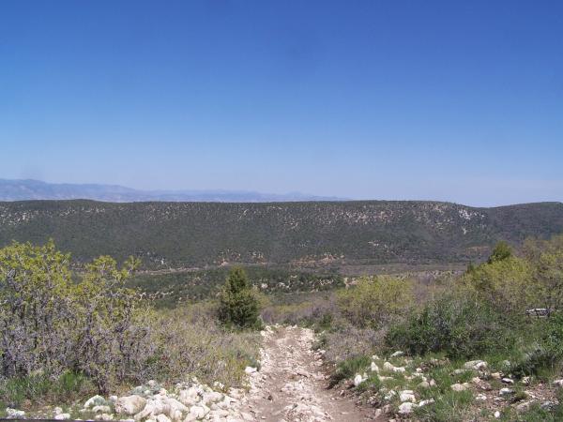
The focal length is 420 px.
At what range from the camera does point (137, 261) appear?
927cm

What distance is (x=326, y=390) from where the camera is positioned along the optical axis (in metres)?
10.8

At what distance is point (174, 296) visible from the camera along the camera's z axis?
5138cm

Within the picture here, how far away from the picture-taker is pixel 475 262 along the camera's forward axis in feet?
224

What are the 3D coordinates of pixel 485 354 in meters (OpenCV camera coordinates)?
(4.95, 3.47, 10.25)

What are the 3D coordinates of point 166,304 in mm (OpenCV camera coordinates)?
(-12619, 10250, 46406)

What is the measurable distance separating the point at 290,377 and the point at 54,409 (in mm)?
7049

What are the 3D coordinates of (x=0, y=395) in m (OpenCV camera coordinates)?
(-4.67, 3.06, 7.02)

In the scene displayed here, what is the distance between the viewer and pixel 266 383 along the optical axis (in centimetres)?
1108

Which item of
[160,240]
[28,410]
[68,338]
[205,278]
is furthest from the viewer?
[160,240]

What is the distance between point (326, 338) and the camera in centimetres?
1878

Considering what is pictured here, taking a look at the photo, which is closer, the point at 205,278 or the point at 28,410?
the point at 28,410

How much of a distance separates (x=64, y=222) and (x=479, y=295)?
250 feet

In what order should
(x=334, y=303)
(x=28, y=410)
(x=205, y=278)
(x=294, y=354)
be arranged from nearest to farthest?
1. (x=28, y=410)
2. (x=294, y=354)
3. (x=334, y=303)
4. (x=205, y=278)

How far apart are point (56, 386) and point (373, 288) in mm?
17441

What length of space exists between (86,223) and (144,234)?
1045 cm

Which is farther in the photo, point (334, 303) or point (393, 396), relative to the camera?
point (334, 303)

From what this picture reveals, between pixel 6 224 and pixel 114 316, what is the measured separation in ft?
257

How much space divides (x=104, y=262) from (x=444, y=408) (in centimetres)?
686

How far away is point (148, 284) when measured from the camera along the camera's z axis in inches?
2208

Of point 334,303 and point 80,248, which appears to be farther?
point 80,248

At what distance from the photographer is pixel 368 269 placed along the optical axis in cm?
7056

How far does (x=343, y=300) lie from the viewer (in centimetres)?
2533
